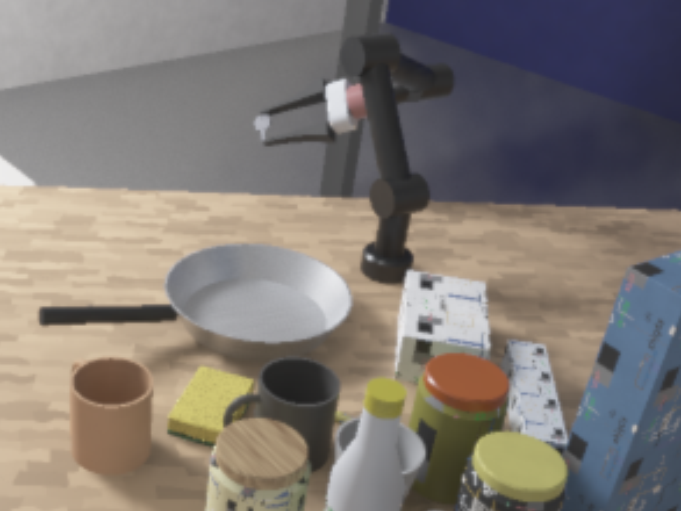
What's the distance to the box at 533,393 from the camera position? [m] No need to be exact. roughly 1.08 m
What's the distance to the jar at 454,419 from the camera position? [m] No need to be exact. roughly 0.90 m
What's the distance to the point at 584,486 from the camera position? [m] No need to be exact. roughly 0.90 m
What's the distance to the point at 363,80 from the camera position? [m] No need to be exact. roughly 1.29 m
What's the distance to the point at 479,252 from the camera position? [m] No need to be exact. roughly 1.46 m
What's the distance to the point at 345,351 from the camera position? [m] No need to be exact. roughly 1.17 m
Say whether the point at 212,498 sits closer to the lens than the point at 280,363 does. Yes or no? yes
